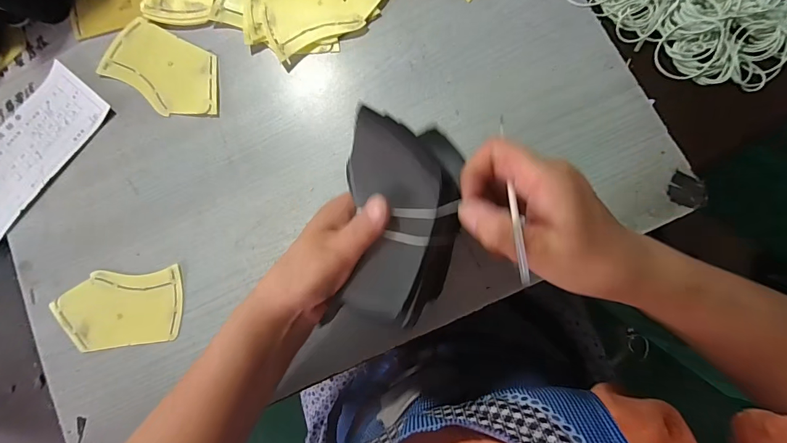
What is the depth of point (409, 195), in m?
0.22
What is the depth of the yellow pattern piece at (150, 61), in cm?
39.4
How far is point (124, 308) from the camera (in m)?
0.36
